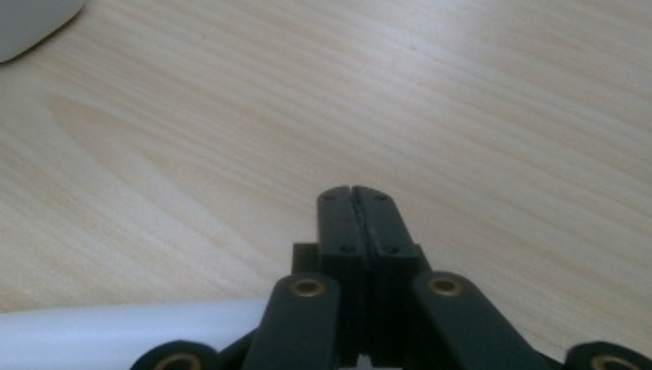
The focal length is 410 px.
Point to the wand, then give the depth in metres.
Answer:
(55, 352), 0.089 metres

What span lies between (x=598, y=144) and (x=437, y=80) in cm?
7.8

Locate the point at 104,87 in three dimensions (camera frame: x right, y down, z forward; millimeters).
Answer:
(-93, -41, 170)

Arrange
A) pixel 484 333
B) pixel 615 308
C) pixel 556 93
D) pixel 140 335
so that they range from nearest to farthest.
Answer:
pixel 484 333, pixel 140 335, pixel 615 308, pixel 556 93

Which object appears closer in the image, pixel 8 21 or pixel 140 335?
pixel 140 335

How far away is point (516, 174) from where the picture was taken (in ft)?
0.572

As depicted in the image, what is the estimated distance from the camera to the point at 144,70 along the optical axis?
0.583 feet

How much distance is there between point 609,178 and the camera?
0.180 m

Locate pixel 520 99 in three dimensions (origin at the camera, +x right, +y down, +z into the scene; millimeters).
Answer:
(93, -41, 199)

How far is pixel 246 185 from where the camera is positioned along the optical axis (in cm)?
15.4

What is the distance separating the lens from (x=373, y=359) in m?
0.079

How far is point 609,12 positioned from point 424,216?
19.5cm

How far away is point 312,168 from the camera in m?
0.162

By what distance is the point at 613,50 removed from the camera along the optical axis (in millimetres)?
229

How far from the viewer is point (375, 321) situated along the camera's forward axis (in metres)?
0.078

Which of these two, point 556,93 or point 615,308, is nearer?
point 615,308

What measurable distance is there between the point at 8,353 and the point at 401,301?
103 mm

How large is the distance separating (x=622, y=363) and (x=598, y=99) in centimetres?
18.8
